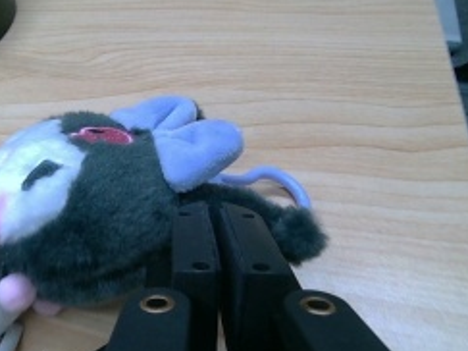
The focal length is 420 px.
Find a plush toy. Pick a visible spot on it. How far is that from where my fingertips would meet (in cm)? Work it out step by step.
Where the fingertips would meet: pixel (211, 255), depth ≈ 11.2 cm
Plush toy: pixel (0, 232), depth ≈ 10.8 cm
Forward = object depth - fingertip depth = 10.8 - 11.2 = -0.4 cm
Right of the fingertips ≈ -5.4 cm
Down from the fingertips ≈ -0.6 cm
Total distance = √(forward² + right² + down²) = √((-0.4)² + (-5.4)² + (-0.6)²) = 5.4 cm
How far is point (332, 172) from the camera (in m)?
0.17
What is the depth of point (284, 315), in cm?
7.1
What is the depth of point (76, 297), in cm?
11.3
